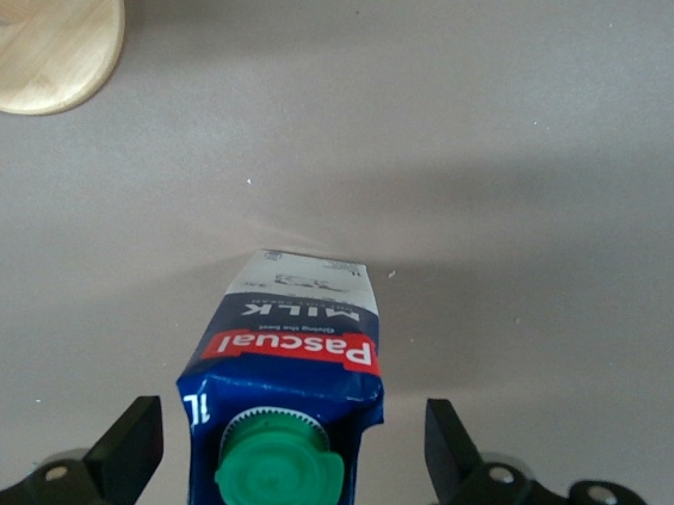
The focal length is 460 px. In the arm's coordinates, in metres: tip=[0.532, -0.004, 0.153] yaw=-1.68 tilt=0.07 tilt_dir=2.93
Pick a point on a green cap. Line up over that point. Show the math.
Green cap: at (277, 474)
Spot straight below the gripper: (293, 427)
Gap right in the picture ≈ -0.002 m
Gap up in the picture ≈ 0.007 m (as if seen from straight overhead; perspective puts the point's pixel below the landing spot)
Picture right, in the arm's axes = (cos(yaw), sin(yaw)) = (cos(-1.68), sin(-1.68)) = (-0.109, -0.994)
Picture up, in the arm's axes = (-sin(yaw), cos(yaw)) = (0.994, -0.109)
Move = gap right · picture right + gap up · picture up = -0.002 · (-0.109, -0.994) + 0.007 · (0.994, -0.109) = (0.007, 0.001) m
Target = tip + move = (0.532, -0.004) + (0.007, 0.001) = (0.539, -0.003) m
Length of the move = √(0.007² + 0.001²) = 0.007 m
Lined up before the move (within 0.02 m)? 0.007 < 0.02, so yes
